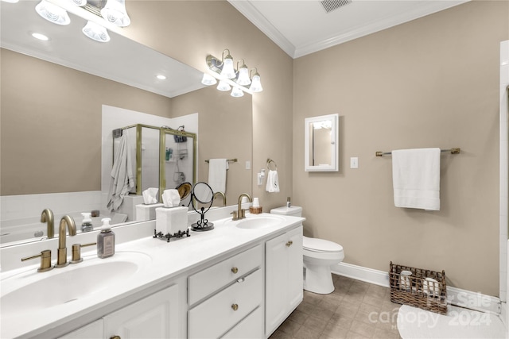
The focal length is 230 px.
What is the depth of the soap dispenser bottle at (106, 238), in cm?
102.0
